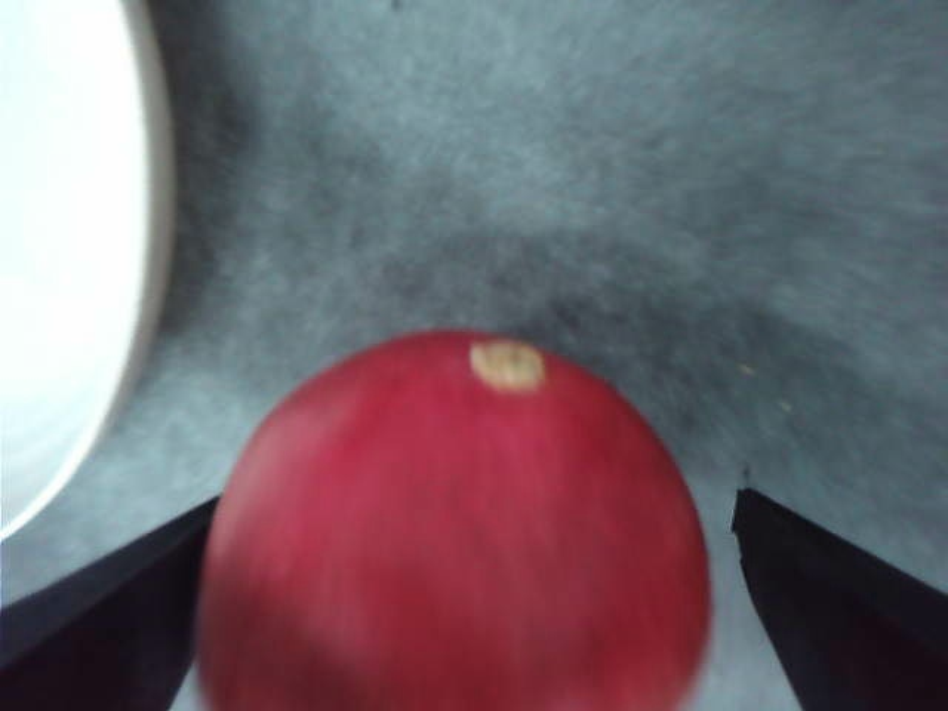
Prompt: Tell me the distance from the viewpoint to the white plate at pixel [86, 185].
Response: about 6.0 inches

